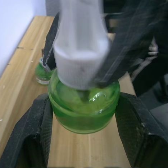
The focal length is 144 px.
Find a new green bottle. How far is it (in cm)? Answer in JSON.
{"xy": [83, 104], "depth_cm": 7.3}
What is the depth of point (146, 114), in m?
0.07
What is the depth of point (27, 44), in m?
0.41
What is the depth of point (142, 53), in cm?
6.6
